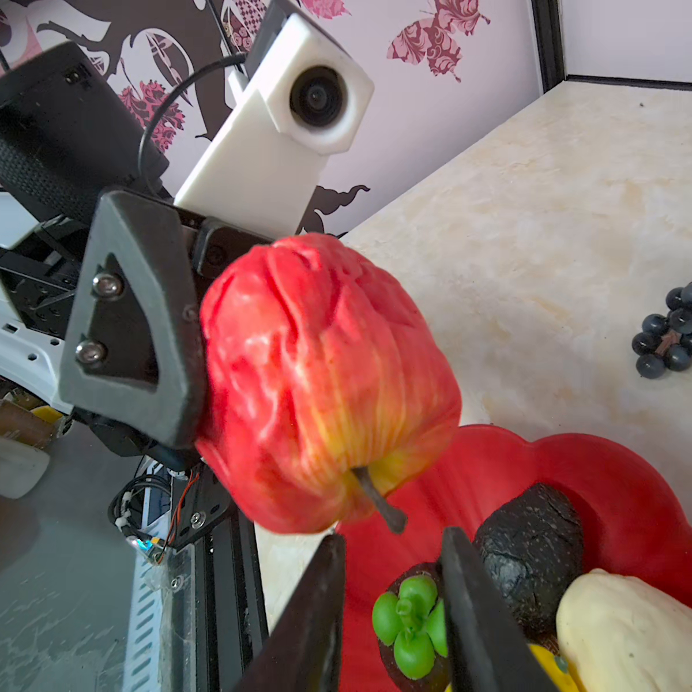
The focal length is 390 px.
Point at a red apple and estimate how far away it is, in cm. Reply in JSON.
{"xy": [335, 395], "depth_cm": 7.3}
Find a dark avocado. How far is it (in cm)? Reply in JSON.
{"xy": [527, 541], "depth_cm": 21.4}
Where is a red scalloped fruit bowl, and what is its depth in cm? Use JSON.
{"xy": [643, 541], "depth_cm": 21.5}
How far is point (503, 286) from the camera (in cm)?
42.7
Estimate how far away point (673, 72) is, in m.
0.554
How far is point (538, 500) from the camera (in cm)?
23.1
